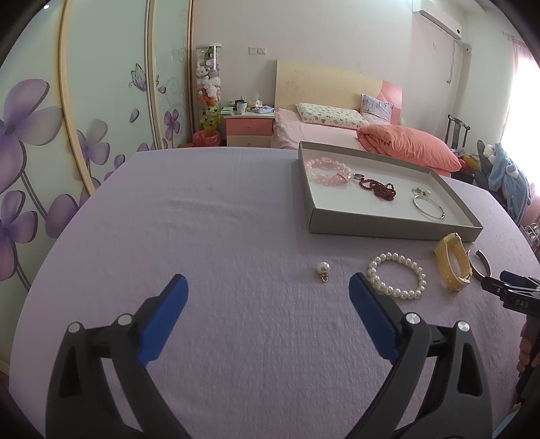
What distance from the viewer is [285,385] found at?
11.4 cm

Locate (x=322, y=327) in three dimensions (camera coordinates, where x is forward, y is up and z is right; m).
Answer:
(0.151, -0.088, 0.044)

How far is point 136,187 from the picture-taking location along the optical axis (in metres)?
0.287

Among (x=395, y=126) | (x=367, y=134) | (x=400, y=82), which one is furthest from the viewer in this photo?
(x=400, y=82)

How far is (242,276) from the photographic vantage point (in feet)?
0.607

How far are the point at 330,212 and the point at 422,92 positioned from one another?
9.609 feet

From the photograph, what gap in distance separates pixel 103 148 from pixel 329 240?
1089 millimetres

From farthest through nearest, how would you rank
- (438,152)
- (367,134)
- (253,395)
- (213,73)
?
(213,73), (367,134), (438,152), (253,395)

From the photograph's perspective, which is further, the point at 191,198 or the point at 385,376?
the point at 191,198

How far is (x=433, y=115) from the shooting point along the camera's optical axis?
1902 mm

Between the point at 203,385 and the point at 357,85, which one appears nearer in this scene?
the point at 203,385

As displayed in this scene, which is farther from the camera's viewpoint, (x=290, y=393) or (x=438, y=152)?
(x=438, y=152)

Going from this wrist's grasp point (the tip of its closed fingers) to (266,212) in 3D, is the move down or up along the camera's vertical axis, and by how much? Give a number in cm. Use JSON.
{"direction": "up", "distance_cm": 4.4}

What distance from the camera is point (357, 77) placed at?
1671mm

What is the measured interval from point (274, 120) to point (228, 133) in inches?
17.65

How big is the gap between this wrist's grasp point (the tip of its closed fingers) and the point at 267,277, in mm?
58

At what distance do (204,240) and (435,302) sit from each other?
0.876 feet

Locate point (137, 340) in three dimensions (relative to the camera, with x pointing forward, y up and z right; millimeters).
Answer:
(58, -46, -51)

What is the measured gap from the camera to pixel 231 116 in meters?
1.709

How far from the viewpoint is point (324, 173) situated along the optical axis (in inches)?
13.01

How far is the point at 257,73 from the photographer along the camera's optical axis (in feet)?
5.655

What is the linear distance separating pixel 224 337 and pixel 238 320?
1.9 cm

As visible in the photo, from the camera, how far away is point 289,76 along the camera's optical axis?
169.6 centimetres

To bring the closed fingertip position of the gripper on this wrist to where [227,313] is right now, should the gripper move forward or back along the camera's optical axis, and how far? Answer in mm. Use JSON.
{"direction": "forward", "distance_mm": 26}

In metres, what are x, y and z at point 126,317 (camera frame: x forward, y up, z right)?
(0.062, -0.039, -0.058)

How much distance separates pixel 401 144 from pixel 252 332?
1.291 metres

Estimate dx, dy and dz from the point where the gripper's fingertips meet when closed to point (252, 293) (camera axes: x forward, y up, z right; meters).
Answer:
(0.042, -0.029, -0.014)
